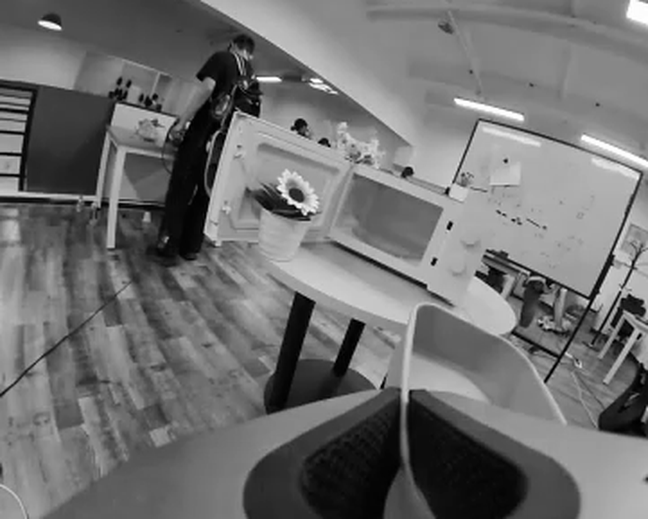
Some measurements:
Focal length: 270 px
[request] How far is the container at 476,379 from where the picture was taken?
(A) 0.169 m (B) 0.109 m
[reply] (A)
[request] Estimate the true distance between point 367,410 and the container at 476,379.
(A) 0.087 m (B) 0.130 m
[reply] (B)
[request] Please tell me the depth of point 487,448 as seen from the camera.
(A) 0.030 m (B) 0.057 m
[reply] (B)
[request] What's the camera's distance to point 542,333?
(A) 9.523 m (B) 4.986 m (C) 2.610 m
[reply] (C)
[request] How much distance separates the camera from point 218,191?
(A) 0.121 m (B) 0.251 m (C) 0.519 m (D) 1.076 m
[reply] (C)
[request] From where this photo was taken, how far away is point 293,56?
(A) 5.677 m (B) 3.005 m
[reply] (B)
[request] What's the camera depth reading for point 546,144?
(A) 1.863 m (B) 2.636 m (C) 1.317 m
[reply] (C)
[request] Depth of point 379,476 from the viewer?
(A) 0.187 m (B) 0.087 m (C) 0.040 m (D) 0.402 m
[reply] (B)
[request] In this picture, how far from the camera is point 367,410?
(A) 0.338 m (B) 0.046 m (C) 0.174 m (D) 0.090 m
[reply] (D)
